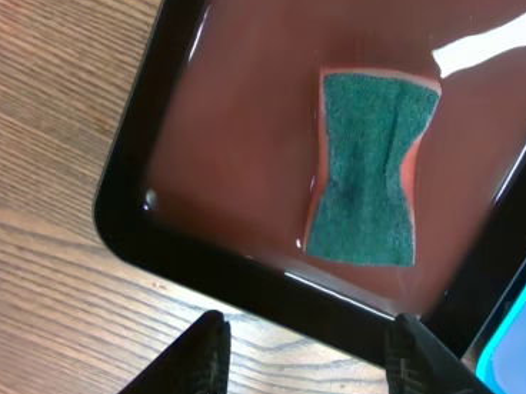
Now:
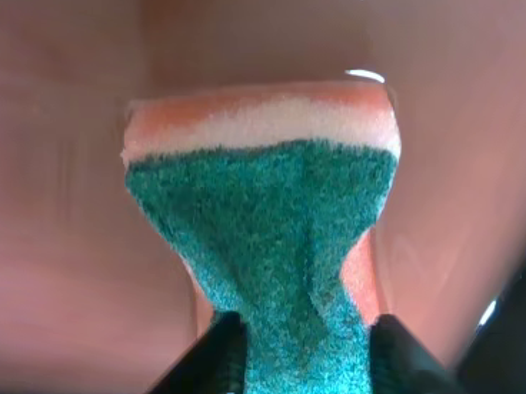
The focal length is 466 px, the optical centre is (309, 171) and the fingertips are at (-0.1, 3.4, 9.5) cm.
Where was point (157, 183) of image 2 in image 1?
[338, 82]
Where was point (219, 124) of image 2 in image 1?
[365, 70]
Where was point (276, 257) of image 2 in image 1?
[379, 129]
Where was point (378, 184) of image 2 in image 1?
[429, 104]
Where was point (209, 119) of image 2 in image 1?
[360, 68]
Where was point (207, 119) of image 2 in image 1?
[359, 68]
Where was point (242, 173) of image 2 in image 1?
[374, 84]
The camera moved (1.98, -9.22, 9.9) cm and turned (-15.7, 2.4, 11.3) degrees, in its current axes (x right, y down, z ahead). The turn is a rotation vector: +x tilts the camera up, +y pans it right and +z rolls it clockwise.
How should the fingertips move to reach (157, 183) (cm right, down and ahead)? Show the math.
Match in image 1: (338, 82)
Lens distortion: small
Without the rotation = (338, 82) rotated by (15.7, -2.4, -11.3) degrees = (287, -63)
Shift in y = -63 - 183 = -246 px
Pixels from centre = -63 - 171 = -234 px
Depth = (focal length * move down - pixels from centre * move ahead) / shift = (466 * (-9.22) - (-234) * 9.9) / (-246) = (-4296.52 - (-2316.6)) / (-246) = -1979.92 / (-246) = 8.0 cm
Right of the camera = (x - centre x) * depth / focal length = (157 - 309) * 8.0 / 466 = -2.6 cm
Down from the camera = (y - centre y) * depth / focal length = (183 - 171) * 8.0 / 466 = 0.2 cm
From the fingertips = (right, down, depth) - fingertips = (-2.6, 0.2, 8.0) - (-0.1, 3.4, 9.5) = (-2.5, -3.2, -1.5) cm
Between the fingers? no
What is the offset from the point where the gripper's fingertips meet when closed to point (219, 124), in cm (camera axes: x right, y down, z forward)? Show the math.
Match in image 1: (365, 70)
Lens distortion: small
Without the rotation = (365, 70) rotated by (15.7, -2.4, -11.3) degrees = (314, -83)
Shift in y = -83 - 124 = -207 px
Pixels from centre = -83 - 171 = -254 px
Depth = (focal length * move down - pixels from centre * move ahead) / shift = (466 * (-9.22) - (-254) * 9.9) / (-207) = (-4296.52 - (-2514.6)) / (-207) = -1781.92 / (-207) = 8.6 cm
Right of the camera = (x - centre x) * depth / focal length = (219 - 309) * 8.6 / 466 = -1.7 cm
Down from the camera = (y - centre y) * depth / focal length = (124 - 171) * 8.6 / 466 = -0.9 cm
From the fingertips = (right, down, depth) - fingertips = (-1.7, -0.9, 8.6) - (-0.1, 3.4, 9.5) = (-1.6, -4.3, -0.9) cm
Between the fingers? no
